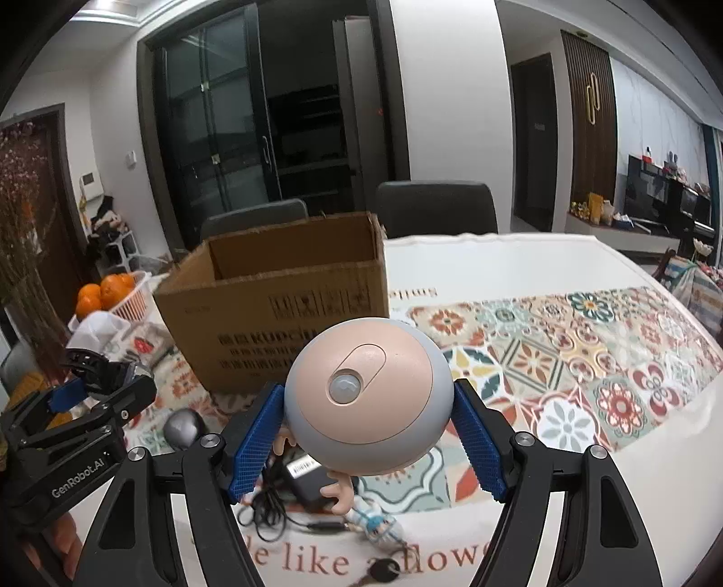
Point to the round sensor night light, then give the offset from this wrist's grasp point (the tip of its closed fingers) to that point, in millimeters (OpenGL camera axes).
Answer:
(369, 396), offset (0, 8, 40)

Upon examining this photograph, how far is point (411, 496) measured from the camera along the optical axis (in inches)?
7.48

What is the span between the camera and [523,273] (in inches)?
18.43

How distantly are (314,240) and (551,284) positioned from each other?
0.413 m

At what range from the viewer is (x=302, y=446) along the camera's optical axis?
0.092m

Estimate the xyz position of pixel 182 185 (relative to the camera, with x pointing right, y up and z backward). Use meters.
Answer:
(-1.167, 0.797, -1.357)

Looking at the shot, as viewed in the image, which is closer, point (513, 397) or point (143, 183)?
point (513, 397)

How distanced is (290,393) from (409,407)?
4.4cm

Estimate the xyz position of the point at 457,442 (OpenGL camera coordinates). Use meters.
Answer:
(0.084, -0.121, -0.227)

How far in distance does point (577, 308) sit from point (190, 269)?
22.28 inches

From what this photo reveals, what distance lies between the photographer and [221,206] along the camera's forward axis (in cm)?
147.0

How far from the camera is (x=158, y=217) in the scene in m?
1.358

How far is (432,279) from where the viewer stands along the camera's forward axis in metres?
0.478

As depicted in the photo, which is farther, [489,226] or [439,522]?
[489,226]

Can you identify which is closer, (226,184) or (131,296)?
(131,296)

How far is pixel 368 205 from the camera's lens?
1615 mm

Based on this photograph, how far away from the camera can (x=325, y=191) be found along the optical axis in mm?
3117

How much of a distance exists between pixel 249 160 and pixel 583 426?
172.5 cm
